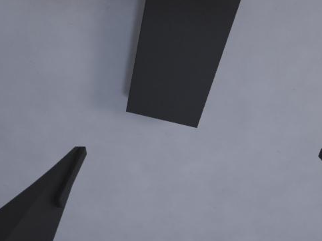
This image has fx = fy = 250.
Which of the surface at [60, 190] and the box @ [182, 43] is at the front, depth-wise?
the surface at [60, 190]
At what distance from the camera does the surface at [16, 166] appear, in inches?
around 13.6 inches
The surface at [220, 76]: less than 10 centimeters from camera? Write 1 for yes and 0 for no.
0
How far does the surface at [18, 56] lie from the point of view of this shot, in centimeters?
around 27.9 centimeters
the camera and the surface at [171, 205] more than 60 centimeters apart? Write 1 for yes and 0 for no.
0
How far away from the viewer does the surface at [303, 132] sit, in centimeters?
around 30.1 centimeters
